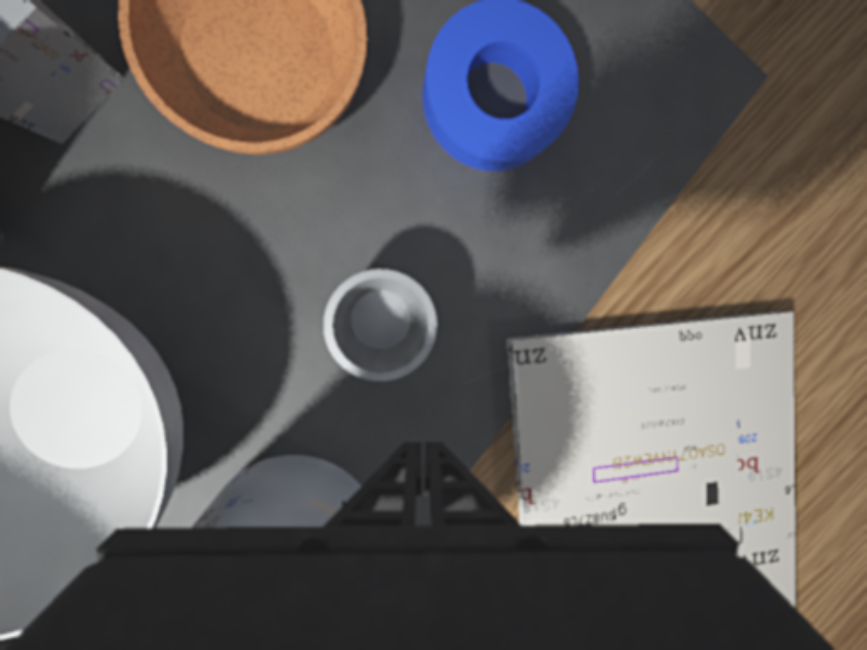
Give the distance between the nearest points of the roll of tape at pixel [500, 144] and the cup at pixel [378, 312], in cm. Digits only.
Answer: 6
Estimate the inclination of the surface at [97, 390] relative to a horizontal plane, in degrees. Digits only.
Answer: 0
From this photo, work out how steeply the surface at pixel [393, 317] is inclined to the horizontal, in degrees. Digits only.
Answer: 0
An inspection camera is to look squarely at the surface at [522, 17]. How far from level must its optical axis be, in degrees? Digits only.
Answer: 90
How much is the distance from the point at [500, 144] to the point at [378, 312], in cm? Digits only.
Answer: 9
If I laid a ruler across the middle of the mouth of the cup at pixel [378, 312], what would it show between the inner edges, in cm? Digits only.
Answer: 4
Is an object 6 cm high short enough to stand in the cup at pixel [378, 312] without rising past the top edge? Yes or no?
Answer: no
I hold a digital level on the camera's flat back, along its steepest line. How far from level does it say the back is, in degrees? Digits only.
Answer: 8
